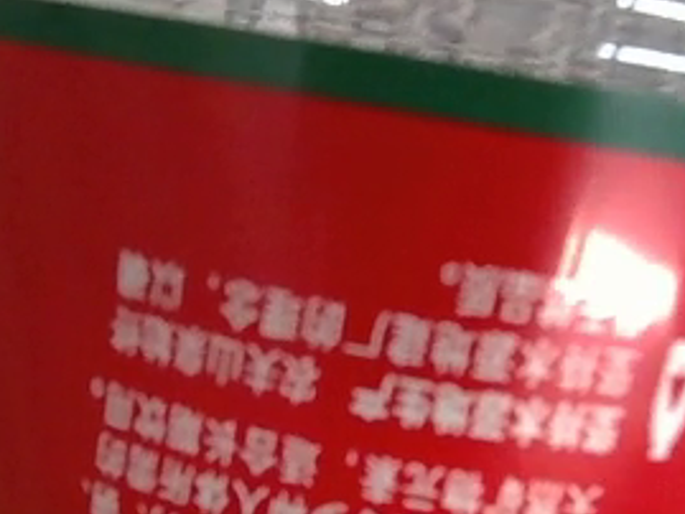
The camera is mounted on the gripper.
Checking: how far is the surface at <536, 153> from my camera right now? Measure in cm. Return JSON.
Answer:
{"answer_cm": 5.0}
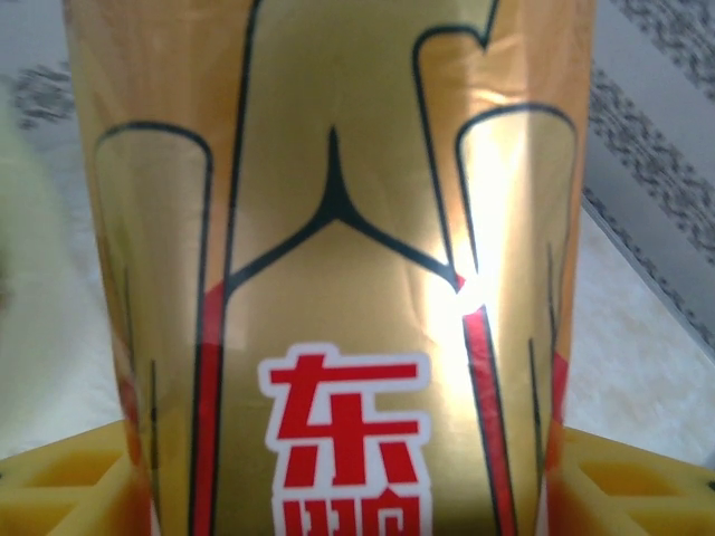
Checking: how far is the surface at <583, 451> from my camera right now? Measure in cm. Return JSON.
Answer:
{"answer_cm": 7.4}
